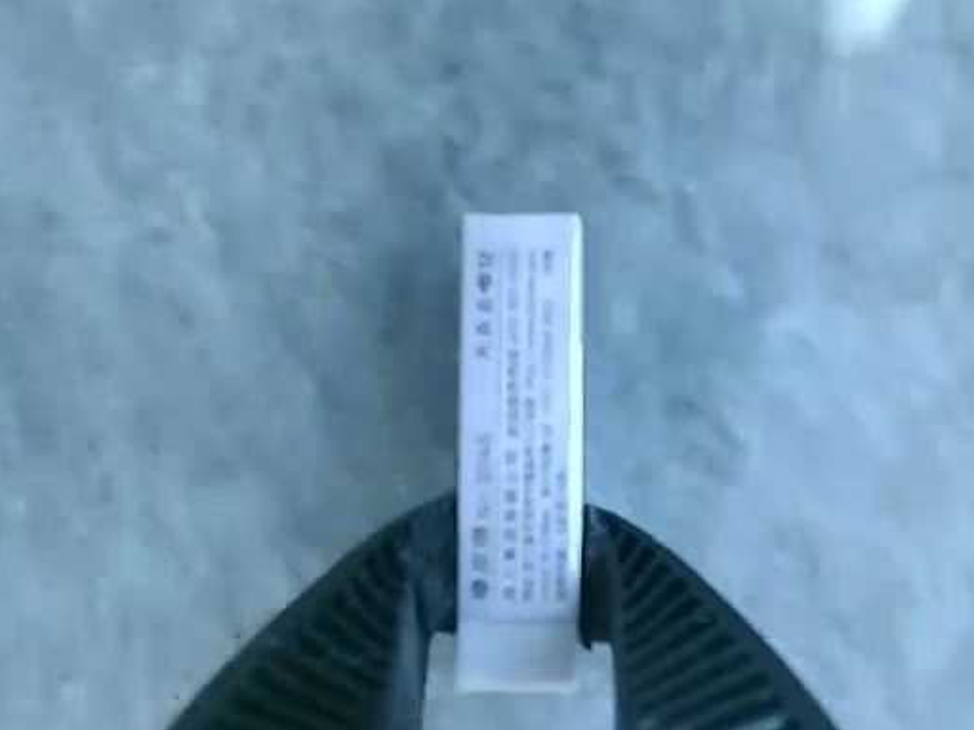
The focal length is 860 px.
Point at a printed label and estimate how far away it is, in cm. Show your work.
Position in the image: (521, 424)
Edges: (518, 691), (523, 215)
Size in pixels = √((523 - 518)² + (691 - 215)²) = 476 px
Physical size ≈ 6.3 cm
Distance = focal length · physical size / size in pixels = 860 · 6.3 / 476 = 11.4 cm
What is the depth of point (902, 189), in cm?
12.8
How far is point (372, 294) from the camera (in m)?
0.13
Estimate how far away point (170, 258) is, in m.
0.13
